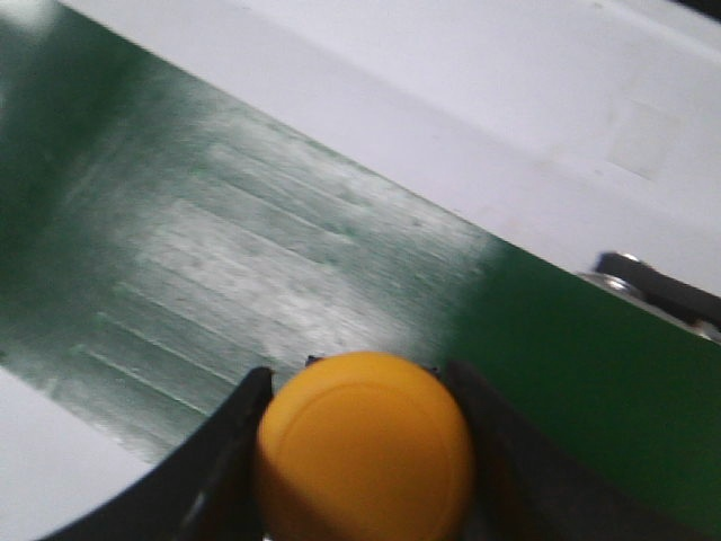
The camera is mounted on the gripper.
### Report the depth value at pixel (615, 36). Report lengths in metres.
I'd say 0.328 m.

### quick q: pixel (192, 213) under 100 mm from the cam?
No.

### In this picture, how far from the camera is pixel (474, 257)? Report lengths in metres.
It's roughly 0.231 m from the lens.

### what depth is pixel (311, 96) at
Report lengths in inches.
Estimated at 13.0 in.

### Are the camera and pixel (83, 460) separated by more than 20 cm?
Yes.

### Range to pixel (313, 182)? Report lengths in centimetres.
Estimated at 24.2 cm.

